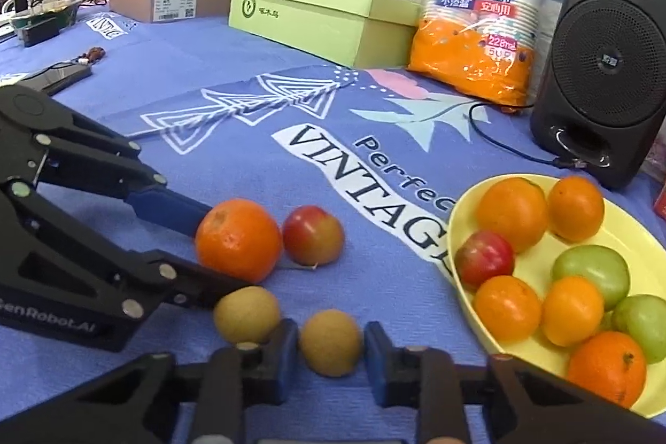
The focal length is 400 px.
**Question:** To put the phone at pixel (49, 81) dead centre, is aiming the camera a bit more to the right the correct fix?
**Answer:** No.

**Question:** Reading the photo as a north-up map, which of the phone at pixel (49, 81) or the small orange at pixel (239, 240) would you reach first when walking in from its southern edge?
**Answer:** The small orange.

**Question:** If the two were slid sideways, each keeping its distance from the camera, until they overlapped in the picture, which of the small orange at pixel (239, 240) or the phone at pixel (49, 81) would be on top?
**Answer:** The small orange.

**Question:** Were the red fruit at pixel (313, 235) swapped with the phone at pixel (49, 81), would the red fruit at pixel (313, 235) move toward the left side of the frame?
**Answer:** Yes.

